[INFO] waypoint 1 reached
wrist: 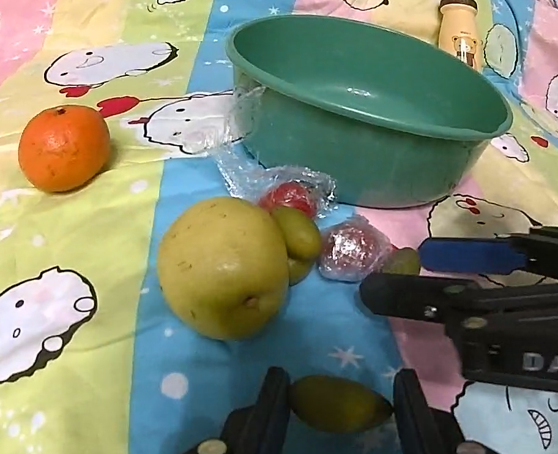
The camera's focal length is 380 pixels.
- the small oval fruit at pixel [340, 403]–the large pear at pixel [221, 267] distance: 0.061 metres
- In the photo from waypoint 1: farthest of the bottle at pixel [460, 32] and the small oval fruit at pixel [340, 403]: the bottle
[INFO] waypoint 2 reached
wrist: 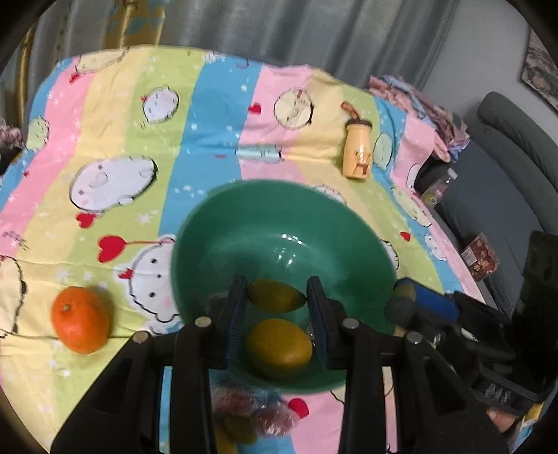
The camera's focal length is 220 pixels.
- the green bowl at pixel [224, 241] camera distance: 0.233 metres
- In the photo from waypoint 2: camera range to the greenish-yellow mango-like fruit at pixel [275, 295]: 0.111 metres
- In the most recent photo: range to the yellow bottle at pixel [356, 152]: 0.429 metres
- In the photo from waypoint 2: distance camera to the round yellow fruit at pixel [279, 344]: 0.148 metres
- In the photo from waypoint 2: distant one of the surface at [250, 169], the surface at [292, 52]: the surface at [292, 52]
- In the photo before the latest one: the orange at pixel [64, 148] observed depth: 0.197 metres
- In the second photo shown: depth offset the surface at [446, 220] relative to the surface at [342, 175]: 0.119 metres
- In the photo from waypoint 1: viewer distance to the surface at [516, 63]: 0.584 metres
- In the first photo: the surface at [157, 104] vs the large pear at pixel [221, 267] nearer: the large pear at pixel [221, 267]
